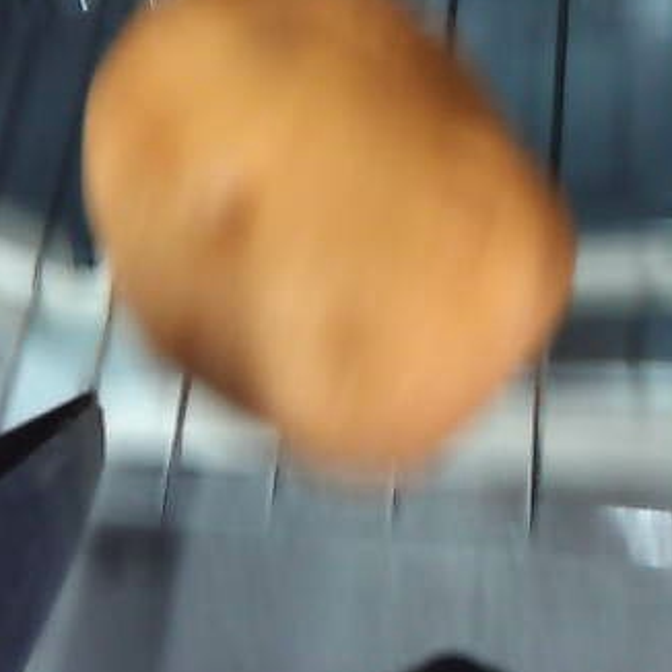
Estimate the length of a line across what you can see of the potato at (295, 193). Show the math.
True size ≈ 6.7 cm
Opposite edges: (132, 19), (490, 401)
Apparent size = sqrt((490 - 132)^2 + (401 - 19)^2) = 524 px
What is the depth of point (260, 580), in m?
0.242
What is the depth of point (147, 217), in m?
0.111
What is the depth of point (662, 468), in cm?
21.4
